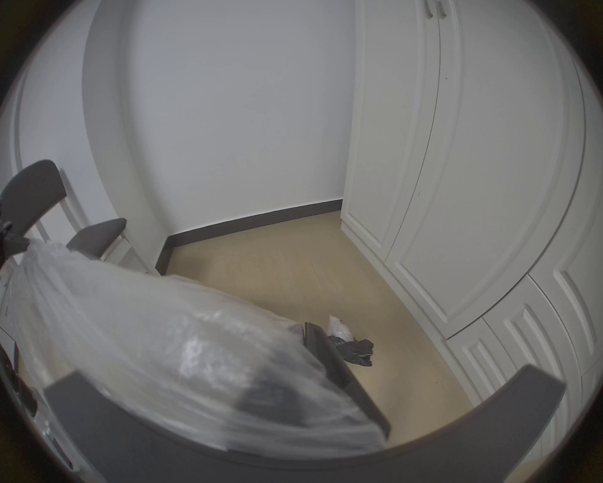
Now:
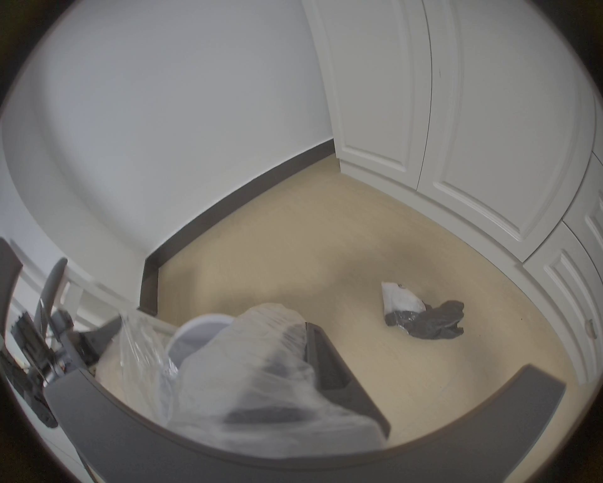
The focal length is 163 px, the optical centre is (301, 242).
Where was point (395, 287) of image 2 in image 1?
[337, 320]
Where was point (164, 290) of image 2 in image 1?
[174, 266]
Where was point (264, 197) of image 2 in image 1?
[276, 226]
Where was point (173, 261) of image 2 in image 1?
[189, 247]
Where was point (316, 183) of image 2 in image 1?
[318, 231]
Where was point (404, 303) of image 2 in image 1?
[339, 332]
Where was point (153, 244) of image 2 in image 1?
[178, 228]
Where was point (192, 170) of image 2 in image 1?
[232, 188]
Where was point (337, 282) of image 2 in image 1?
[304, 306]
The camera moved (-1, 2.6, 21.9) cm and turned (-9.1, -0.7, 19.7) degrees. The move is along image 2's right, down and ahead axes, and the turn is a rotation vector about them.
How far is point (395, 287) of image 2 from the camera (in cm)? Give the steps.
Match in image 1: (337, 320)
Lens distortion: too large to triangulate
Depth by eye ≈ 31.4 cm
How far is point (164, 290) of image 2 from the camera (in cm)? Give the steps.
Match in image 1: (174, 266)
Lens distortion: too large to triangulate
Depth by eye ≈ 58.8 cm
